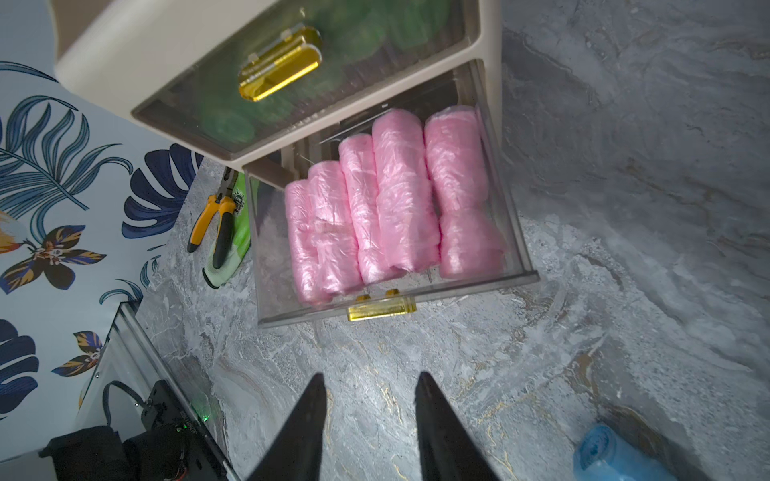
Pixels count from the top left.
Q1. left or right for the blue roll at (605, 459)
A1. Right

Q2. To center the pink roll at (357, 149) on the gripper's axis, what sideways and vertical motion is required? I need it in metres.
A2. Left 0.013 m, up 0.053 m

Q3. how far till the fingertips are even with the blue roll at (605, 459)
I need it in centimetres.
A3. 4.0 cm

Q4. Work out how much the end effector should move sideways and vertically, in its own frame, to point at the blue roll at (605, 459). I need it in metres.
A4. Right 0.159 m, down 0.122 m

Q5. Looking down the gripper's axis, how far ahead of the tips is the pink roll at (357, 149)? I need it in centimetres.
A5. 14.0 cm

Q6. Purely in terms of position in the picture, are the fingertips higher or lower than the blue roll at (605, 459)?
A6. Higher

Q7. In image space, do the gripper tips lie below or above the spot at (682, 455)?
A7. Above

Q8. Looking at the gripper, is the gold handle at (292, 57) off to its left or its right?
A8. Left

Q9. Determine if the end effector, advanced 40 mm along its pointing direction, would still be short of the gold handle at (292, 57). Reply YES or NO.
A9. YES

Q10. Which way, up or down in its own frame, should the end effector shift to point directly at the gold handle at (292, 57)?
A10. Up

